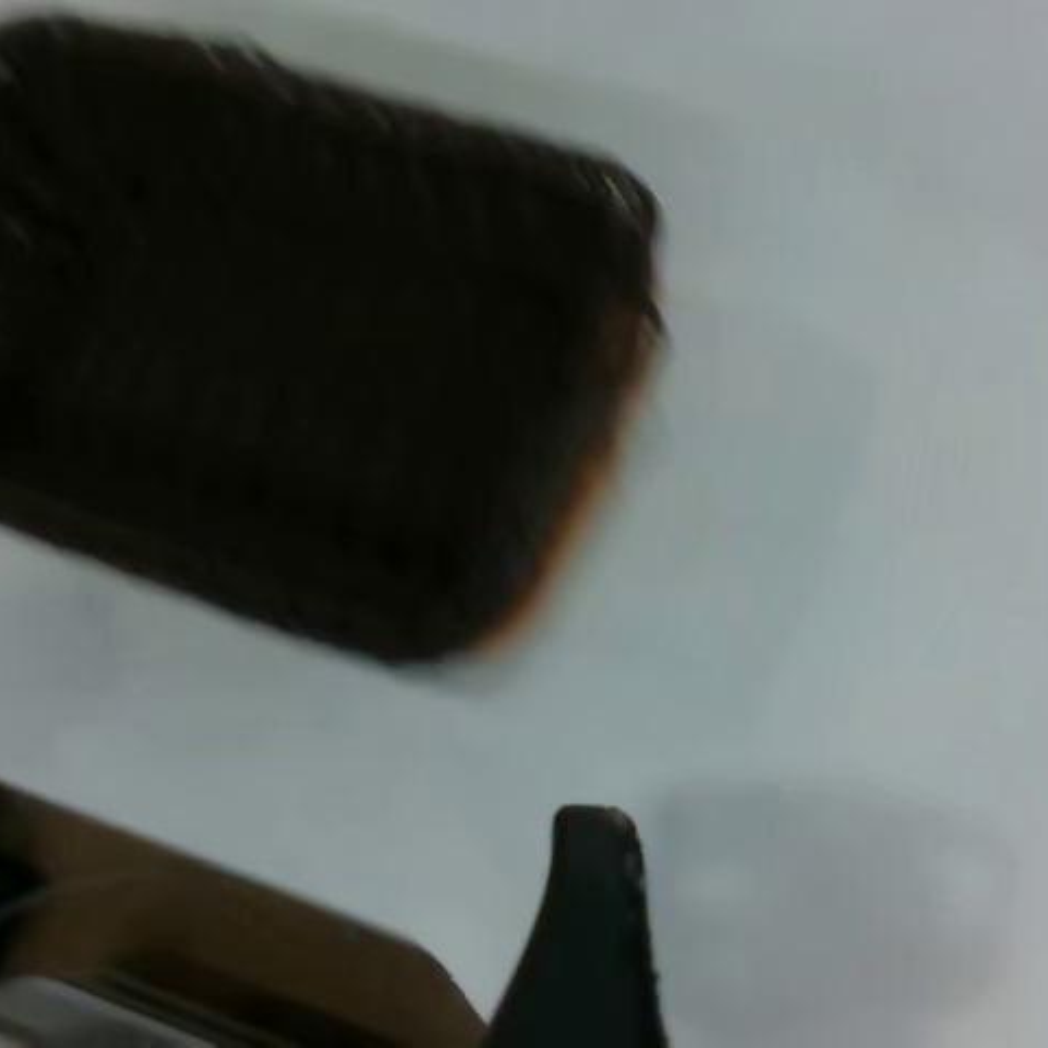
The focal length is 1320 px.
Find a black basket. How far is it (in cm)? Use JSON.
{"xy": [245, 330], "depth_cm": 60.6}
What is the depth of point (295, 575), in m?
0.486
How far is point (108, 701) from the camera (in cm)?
60.4
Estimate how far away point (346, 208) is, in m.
0.584
